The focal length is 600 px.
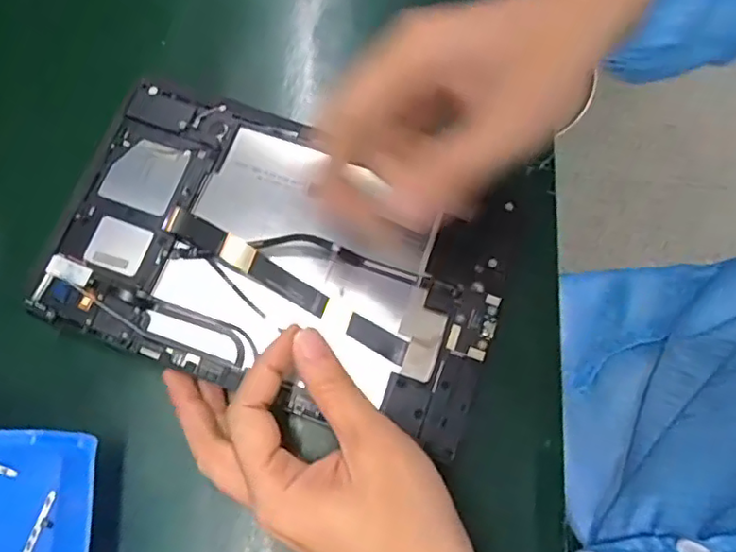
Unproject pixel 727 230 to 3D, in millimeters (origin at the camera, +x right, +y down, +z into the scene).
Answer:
(677, -86, 1170)

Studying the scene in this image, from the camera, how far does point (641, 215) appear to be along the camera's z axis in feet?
3.872

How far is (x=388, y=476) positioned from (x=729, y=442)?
193 mm

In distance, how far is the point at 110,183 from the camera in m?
0.337

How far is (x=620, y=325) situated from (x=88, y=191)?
1.283 feet

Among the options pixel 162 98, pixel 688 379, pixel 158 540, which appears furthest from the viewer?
pixel 688 379

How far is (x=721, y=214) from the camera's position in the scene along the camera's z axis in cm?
115.8

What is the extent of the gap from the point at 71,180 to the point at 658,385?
0.449m

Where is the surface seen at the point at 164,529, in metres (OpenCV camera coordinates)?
(-0.112, 0.139, 0.321)

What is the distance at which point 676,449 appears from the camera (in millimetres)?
355

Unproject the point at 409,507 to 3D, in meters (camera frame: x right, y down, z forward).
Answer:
(0.016, 0.092, 0.237)

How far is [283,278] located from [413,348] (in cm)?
7.9

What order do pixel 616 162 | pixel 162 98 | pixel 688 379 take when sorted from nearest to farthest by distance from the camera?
pixel 162 98
pixel 688 379
pixel 616 162

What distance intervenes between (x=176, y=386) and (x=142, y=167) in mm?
129

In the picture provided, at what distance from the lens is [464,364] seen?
318 millimetres

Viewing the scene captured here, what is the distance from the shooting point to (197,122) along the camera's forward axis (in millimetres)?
350

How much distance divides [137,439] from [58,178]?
0.226 m

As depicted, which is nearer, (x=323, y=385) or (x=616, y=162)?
(x=323, y=385)

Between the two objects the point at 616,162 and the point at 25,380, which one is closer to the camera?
the point at 25,380

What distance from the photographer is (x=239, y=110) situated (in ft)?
1.157

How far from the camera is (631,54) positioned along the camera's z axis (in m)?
0.302

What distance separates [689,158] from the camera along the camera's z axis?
112.8cm

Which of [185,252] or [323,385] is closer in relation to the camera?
[323,385]
